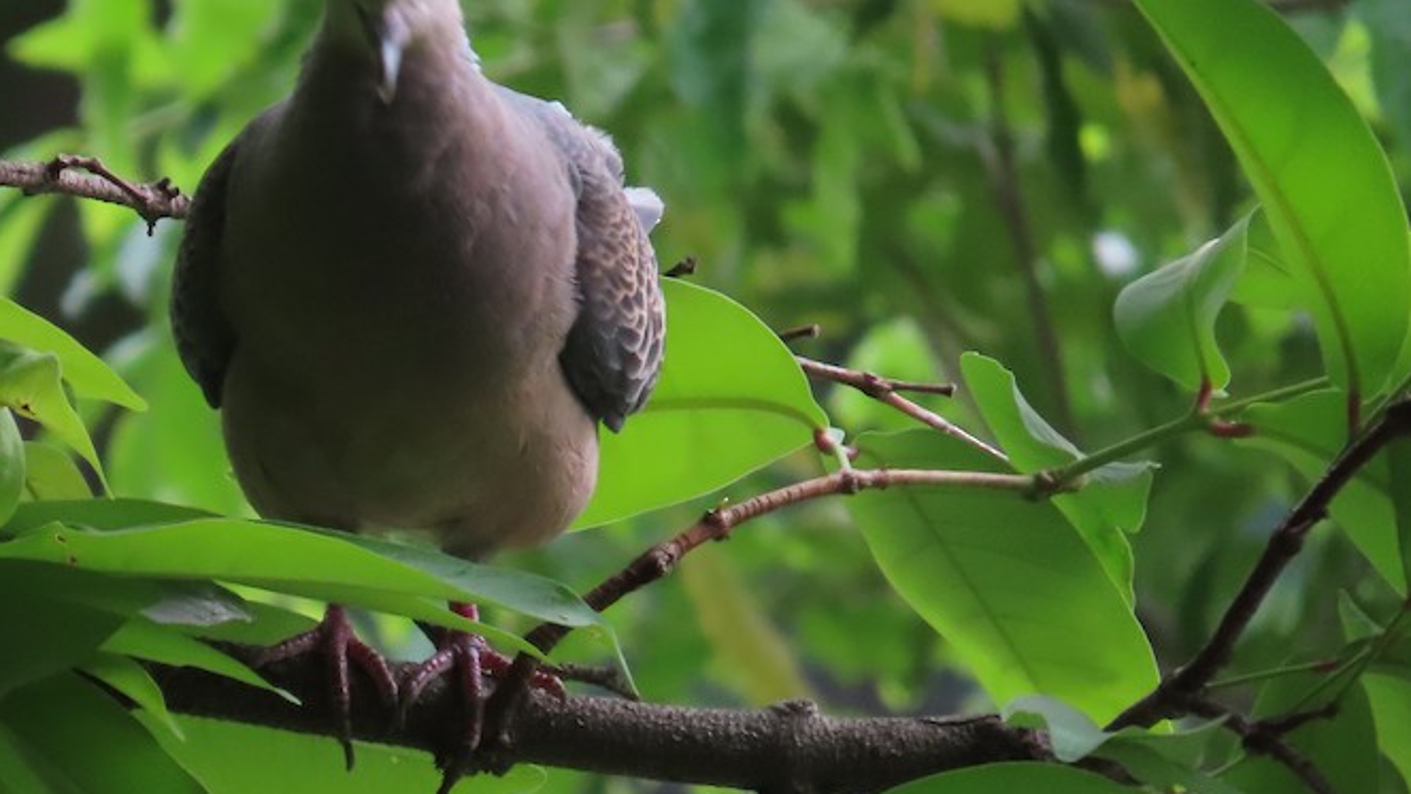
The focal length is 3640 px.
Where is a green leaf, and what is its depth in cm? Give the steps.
Position in the image: (294, 565)
Endpoints: (3, 543), (590, 609)
Apparent size = sqrt((590 - 3)**2 + (609 - 543)**2) = 591 px
Actual size ~ 10.1 cm
Depth = focal length * actual size / apparent size = 3640 * 10.1 / 591 = 62.2 cm
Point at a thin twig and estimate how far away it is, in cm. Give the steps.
Position in the image: (769, 505)
Endpoints: (528, 637), (1035, 480)
Apparent size = sqrt((1035 - 528)**2 + (637 - 480)**2) = 531 px
Actual size ~ 10.1 cm
Depth = focal length * actual size / apparent size = 3640 * 10.1 / 531 = 69.2 cm
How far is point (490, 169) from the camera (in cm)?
86.6
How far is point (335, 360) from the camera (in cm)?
84.8
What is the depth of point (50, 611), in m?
0.623
